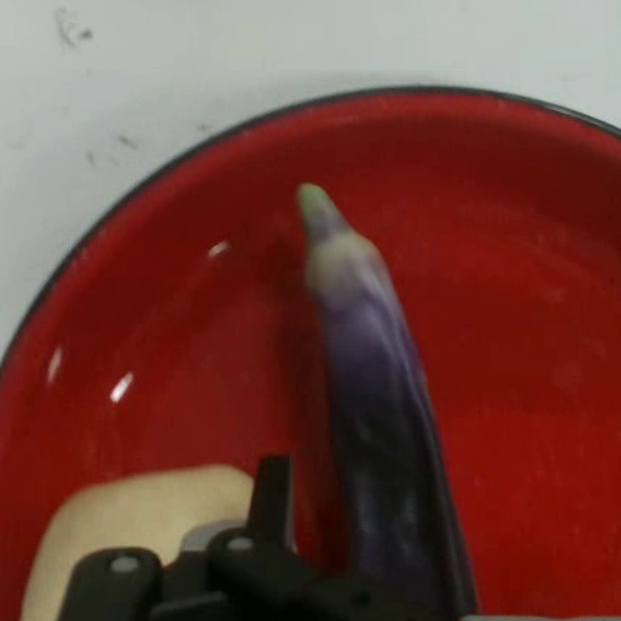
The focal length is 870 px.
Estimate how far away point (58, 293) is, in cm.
25.9
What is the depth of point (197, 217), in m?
0.27
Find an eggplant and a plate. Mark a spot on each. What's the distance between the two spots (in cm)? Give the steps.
Eggplant: pixel (372, 410), depth: about 24.4 cm
Plate: pixel (568, 267), depth: about 26.7 cm
Difference across the image: about 7.3 cm
Depth difference = 26.7 - 24.4 = 2.3 cm
Distance = sqrt(difference across the image^2 + depth difference^2) = sqrt(7.3^2 + 2.3^2) = 7.7 cm
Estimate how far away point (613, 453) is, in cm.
25.9
